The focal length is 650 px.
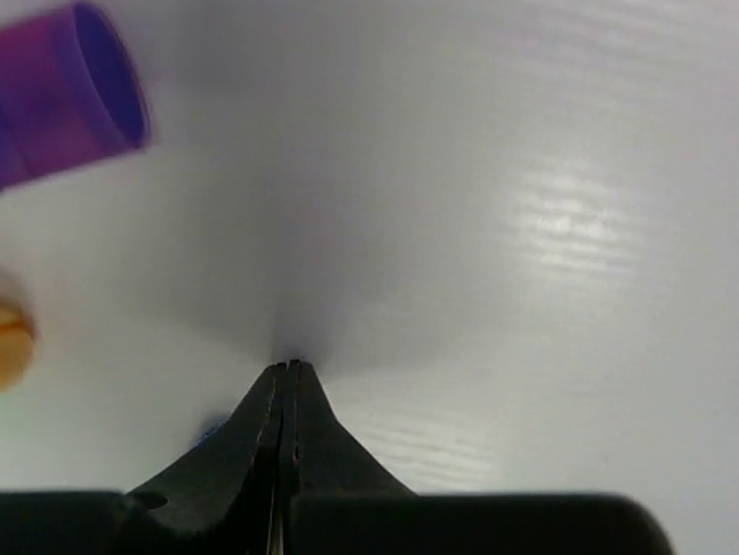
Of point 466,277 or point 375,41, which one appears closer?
point 375,41

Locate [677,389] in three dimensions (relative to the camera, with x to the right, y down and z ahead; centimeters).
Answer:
(7.1, 2.6, 15.4)

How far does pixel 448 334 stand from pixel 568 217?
0.121ft

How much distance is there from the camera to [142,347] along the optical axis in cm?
15.2

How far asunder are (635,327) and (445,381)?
0.043m

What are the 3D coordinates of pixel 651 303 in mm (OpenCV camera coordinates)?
(60, 6, 141)

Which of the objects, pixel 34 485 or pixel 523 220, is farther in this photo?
pixel 34 485

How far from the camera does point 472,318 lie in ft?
0.475

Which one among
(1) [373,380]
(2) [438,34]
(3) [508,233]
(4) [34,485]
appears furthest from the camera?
(4) [34,485]

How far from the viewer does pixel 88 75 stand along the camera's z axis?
101 millimetres

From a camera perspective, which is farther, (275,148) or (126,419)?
(126,419)

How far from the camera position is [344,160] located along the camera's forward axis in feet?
0.409

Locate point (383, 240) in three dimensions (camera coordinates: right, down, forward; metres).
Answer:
(0.003, -0.008, 0.134)

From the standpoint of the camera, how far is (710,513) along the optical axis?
0.179 m

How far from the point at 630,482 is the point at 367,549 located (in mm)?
163

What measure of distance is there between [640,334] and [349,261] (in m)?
0.066

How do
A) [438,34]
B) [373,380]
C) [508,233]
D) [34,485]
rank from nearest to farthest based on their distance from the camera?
[438,34], [508,233], [373,380], [34,485]

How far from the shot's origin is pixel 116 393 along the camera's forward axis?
0.161 meters

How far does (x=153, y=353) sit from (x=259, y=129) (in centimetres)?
6.5

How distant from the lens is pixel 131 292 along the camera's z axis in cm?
14.3

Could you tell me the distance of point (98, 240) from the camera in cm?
13.6

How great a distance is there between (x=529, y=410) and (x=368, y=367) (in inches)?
1.62

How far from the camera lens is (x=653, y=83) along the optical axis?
4.56 inches
